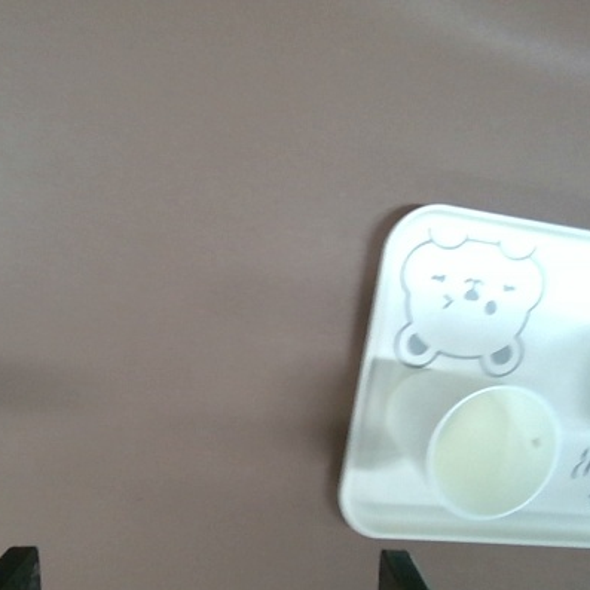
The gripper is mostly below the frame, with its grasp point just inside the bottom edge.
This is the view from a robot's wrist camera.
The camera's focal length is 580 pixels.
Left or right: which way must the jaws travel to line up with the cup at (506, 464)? right
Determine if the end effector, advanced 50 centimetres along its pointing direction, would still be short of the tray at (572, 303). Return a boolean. false
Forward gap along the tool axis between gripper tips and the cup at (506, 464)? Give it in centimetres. 16.5 centimetres
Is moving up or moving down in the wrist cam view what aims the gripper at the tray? up
